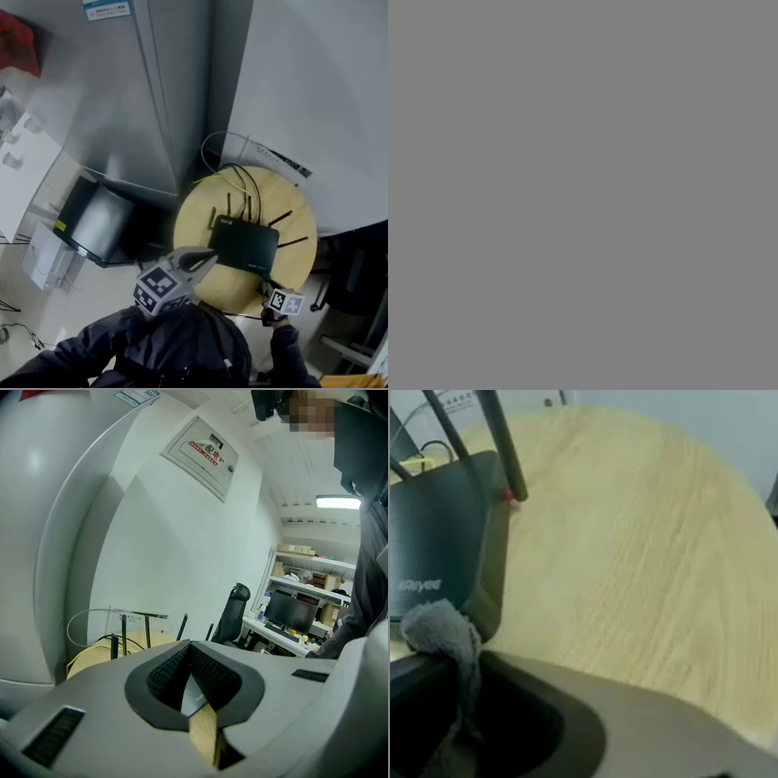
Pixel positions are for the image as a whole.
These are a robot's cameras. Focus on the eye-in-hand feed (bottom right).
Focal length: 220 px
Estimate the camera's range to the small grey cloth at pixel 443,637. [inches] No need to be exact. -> 3 inches
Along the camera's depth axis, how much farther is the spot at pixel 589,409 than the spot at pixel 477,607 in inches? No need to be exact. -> 7 inches
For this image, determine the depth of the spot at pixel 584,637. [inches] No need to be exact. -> 5 inches
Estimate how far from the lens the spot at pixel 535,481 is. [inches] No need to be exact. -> 8 inches
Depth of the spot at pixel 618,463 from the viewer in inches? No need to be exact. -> 9 inches
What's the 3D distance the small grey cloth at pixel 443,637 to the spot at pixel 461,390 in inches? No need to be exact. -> 19 inches
